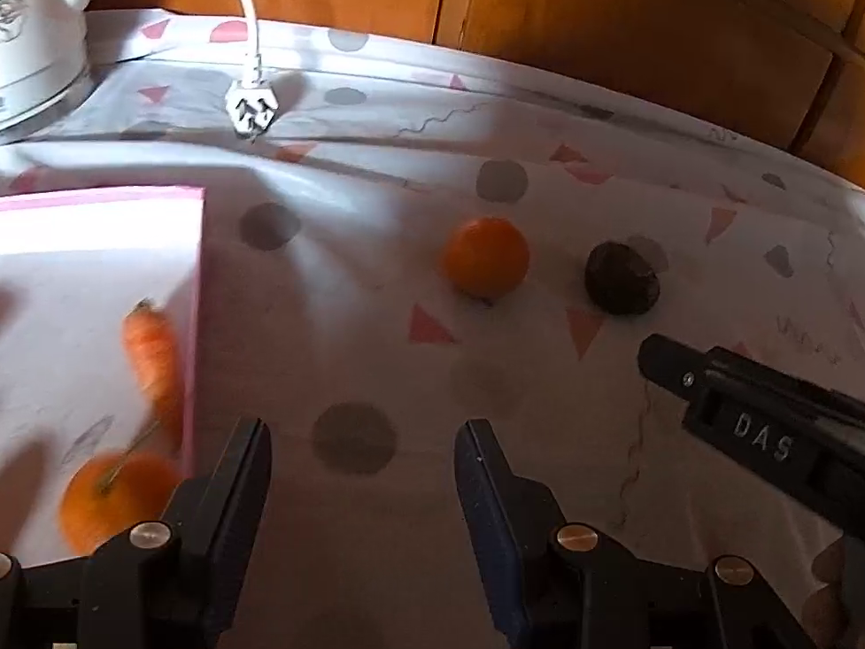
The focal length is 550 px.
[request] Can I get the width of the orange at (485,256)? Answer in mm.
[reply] 38 mm or so.
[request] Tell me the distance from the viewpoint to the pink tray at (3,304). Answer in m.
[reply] The pink tray at (3,304) sits about 0.210 m away.
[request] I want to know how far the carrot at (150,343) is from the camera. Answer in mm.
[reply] Roughly 189 mm.
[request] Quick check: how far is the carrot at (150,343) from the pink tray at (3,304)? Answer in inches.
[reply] I'd say 3.5 in.
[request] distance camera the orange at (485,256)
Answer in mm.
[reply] Looks like 236 mm.
